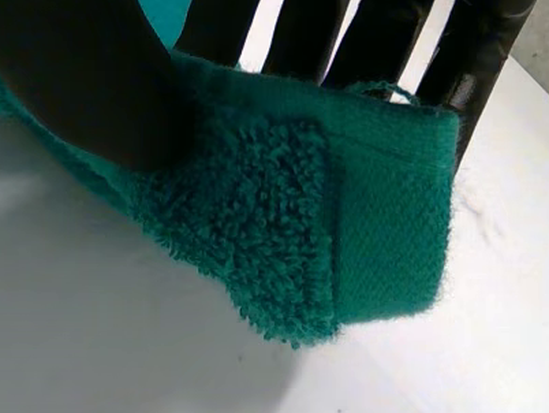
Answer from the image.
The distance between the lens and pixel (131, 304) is 0.164 m.
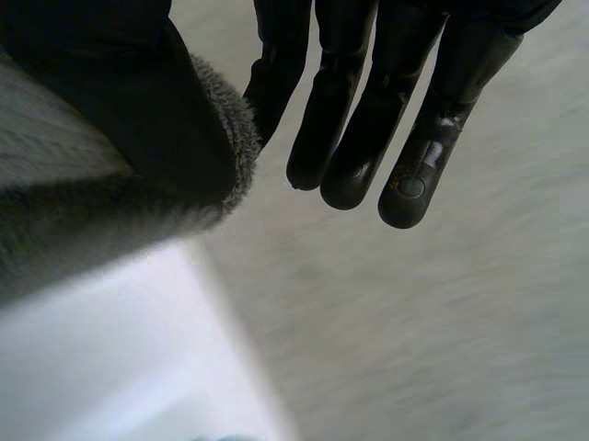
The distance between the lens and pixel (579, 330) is 0.504 m.
